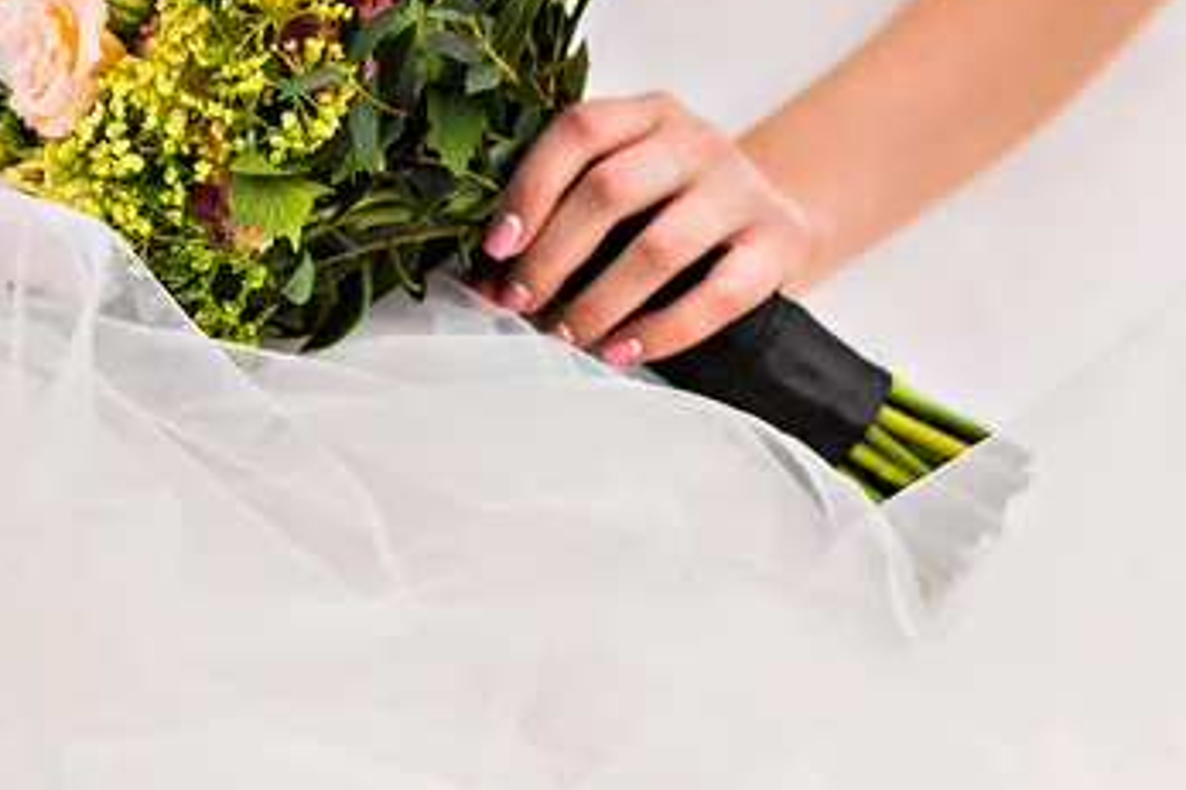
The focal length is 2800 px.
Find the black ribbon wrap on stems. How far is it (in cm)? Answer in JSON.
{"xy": [763, 360], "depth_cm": 102.7}
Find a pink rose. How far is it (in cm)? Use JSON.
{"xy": [52, 39], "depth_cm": 91.4}
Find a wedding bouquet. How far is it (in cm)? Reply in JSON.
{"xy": [350, 22], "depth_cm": 91.7}
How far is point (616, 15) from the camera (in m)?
1.25
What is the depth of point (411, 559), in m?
0.92
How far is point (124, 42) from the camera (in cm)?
94.6
